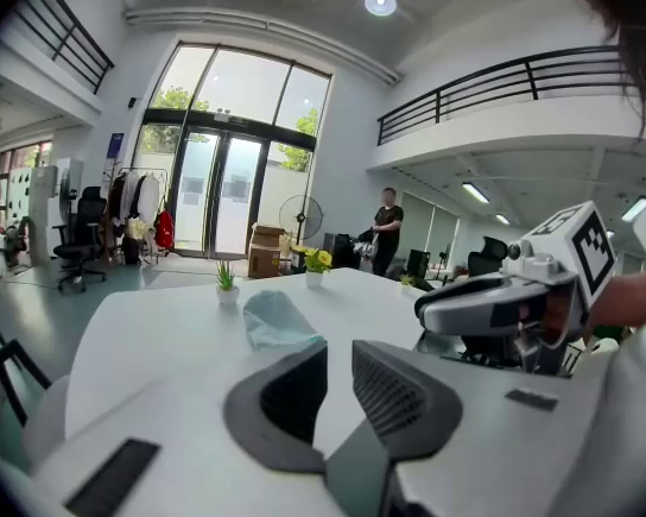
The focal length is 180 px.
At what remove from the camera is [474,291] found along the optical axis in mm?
144

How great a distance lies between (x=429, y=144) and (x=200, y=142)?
153.43 inches

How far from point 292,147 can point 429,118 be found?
8.442 ft

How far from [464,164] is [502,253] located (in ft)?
6.537

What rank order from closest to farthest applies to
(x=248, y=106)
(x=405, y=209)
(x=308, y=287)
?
(x=308, y=287), (x=248, y=106), (x=405, y=209)

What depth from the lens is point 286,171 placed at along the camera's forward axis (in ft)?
10.806

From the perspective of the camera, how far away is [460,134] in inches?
65.33

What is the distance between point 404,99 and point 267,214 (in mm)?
3668

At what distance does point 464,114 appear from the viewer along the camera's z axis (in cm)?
166.6

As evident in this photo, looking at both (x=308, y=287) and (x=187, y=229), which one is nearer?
(x=308, y=287)

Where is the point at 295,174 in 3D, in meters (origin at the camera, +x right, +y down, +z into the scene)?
(-0.575, -1.681, 3.357)

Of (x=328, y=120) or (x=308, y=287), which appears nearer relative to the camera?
(x=308, y=287)

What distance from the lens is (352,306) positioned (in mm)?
591

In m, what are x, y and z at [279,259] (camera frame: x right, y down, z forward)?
(-0.697, 0.020, 2.845)

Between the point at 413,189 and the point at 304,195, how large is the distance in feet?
9.165

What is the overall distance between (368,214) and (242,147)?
9.423 feet

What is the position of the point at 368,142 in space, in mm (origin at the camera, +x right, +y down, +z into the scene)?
(943, -2493, 3312)

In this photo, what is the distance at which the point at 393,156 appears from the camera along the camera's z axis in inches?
111.62

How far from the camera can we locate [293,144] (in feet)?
10.302

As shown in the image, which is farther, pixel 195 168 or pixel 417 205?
pixel 417 205

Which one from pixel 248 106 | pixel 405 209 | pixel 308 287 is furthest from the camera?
pixel 405 209

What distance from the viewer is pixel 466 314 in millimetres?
109

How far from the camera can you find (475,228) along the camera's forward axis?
4.615 m
